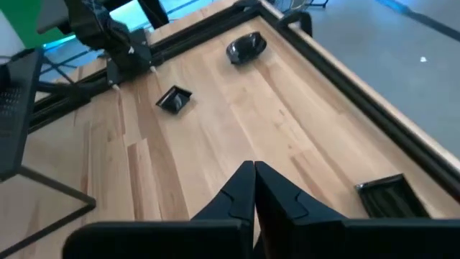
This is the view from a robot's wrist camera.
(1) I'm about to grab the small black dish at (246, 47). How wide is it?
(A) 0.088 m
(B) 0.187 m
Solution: A
